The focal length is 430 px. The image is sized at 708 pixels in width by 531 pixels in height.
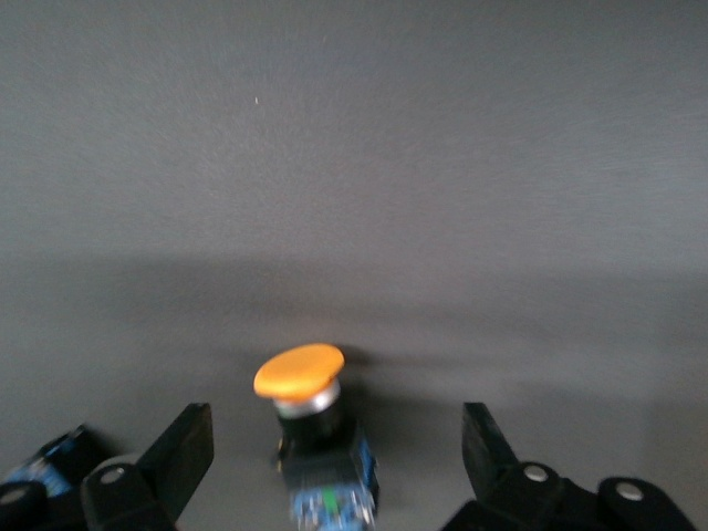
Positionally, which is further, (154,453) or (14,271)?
(14,271)

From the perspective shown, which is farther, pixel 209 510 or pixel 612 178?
pixel 209 510

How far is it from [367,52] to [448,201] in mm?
72

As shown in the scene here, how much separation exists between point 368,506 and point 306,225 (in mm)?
125

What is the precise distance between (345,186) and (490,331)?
91 mm

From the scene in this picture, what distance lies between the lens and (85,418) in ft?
0.71

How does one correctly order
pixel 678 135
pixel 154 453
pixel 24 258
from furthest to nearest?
pixel 24 258 > pixel 678 135 > pixel 154 453

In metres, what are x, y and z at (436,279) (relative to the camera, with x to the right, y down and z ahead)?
(0.035, 0.005, 0.190)

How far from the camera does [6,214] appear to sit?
206 millimetres

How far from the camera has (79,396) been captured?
0.709ft

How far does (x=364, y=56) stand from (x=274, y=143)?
0.174 ft

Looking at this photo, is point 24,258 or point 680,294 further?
point 24,258

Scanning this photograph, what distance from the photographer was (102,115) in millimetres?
195

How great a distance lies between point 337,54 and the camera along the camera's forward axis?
0.18 meters

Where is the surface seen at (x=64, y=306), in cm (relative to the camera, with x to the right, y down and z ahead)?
(-14.5, 2.0, 21.0)

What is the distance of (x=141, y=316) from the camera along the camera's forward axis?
8.14 inches

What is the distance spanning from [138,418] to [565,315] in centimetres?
21.1

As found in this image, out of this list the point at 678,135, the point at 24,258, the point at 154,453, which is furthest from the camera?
the point at 24,258

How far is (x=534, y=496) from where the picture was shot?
0.314 feet

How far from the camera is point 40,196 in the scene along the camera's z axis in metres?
0.20

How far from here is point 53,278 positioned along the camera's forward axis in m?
0.21

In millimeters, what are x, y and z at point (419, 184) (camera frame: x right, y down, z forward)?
(27, -36, 185)

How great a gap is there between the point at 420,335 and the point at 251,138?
116mm
